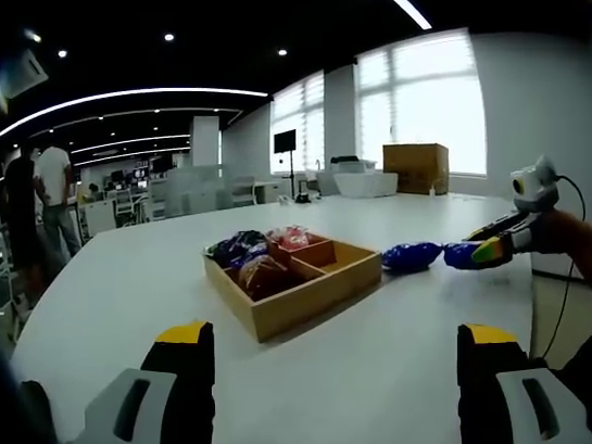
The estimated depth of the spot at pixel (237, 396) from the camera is 14.1 cm.
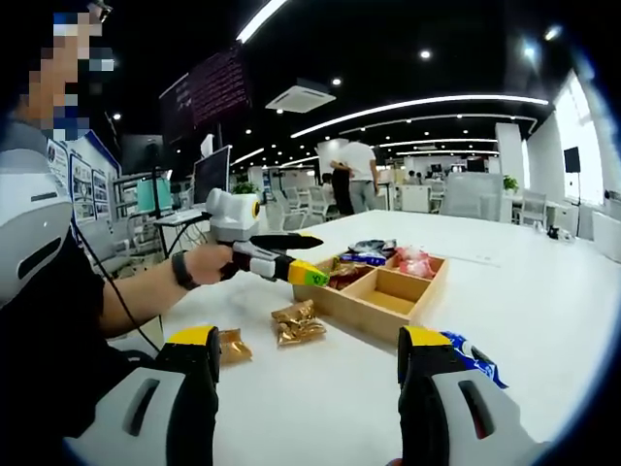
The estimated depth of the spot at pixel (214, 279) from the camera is 29.6 cm.
